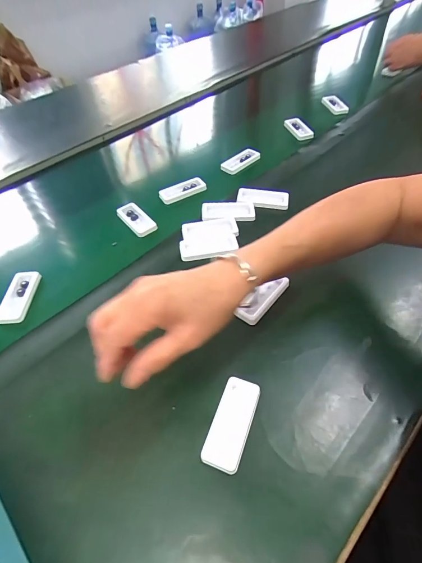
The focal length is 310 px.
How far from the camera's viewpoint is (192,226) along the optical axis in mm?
499

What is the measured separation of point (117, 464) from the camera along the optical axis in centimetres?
34.0

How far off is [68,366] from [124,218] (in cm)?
27.7

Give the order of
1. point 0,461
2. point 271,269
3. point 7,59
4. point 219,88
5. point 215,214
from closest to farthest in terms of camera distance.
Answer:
point 271,269
point 0,461
point 215,214
point 219,88
point 7,59

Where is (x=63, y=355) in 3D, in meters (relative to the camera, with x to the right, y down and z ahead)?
(-0.190, 0.095, 0.404)

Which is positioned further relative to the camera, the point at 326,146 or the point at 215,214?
the point at 326,146

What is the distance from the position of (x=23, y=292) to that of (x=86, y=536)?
33.0 centimetres

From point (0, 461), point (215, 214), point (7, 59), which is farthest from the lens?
point (7, 59)

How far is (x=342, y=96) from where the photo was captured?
1.46 metres

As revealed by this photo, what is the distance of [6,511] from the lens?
284 millimetres

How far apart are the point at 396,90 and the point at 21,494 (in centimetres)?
104.9

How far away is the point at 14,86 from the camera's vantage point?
2.22 metres

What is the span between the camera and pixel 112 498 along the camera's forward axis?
31.5 centimetres

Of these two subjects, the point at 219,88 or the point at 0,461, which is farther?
the point at 219,88

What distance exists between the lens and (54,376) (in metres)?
0.39

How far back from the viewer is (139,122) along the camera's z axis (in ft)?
2.61

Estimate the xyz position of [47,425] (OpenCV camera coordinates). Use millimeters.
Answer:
(-183, 162, 353)

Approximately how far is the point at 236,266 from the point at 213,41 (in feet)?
4.33

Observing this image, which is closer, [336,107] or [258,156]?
[258,156]

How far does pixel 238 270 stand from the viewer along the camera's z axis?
261mm

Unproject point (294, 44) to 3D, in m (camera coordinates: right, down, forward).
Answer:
(0.313, -0.888, 1.179)

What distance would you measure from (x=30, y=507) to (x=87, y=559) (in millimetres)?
72

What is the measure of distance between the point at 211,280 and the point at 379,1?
5.451 ft
